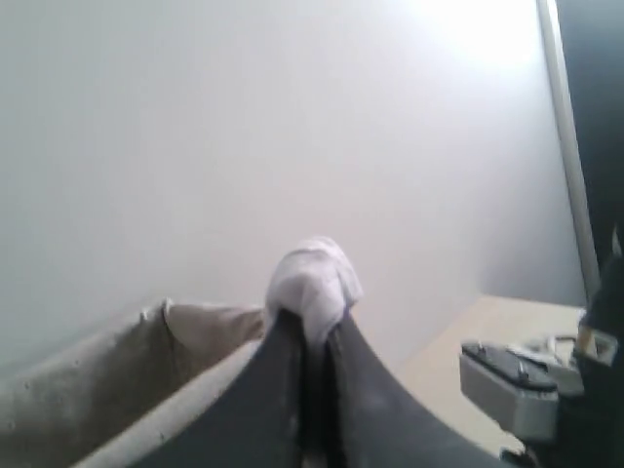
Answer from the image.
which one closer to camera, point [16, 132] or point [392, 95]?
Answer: Point [16, 132].
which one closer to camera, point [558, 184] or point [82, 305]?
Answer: Point [82, 305].
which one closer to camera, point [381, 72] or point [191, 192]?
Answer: Point [191, 192].
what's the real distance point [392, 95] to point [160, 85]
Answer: About 43.1 cm.
